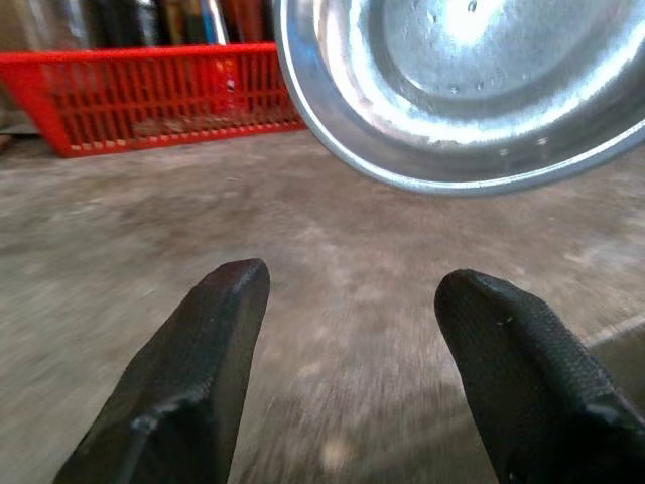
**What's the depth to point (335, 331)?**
14.5 cm

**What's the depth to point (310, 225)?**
22.5 cm

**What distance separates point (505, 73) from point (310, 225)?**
11.8 cm

